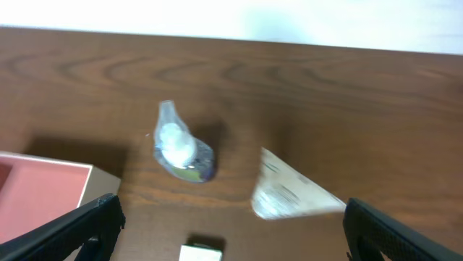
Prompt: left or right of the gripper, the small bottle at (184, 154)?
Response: left

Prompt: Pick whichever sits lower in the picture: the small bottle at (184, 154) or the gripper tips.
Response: the gripper tips

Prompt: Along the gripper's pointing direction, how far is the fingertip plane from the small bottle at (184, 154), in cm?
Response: 16.8

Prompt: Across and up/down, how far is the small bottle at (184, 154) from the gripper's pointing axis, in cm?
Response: left 5.5, then down 7.1

